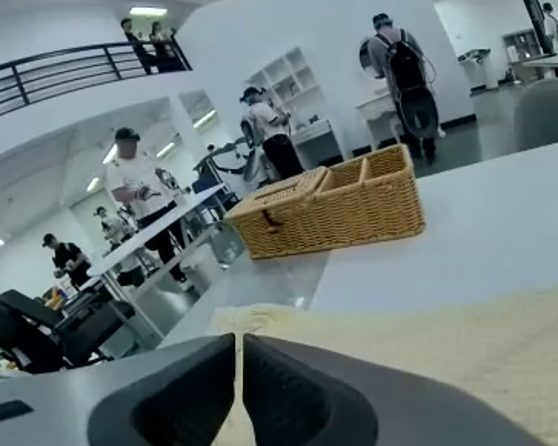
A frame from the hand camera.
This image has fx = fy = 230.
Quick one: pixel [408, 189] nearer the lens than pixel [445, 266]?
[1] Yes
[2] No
2
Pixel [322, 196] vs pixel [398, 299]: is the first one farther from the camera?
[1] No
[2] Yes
2
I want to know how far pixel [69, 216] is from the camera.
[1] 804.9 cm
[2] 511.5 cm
2
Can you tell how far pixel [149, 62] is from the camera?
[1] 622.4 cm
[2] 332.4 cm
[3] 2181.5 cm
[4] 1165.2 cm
2
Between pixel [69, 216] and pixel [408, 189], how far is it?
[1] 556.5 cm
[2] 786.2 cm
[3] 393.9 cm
2
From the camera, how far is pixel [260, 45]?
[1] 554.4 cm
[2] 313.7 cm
2
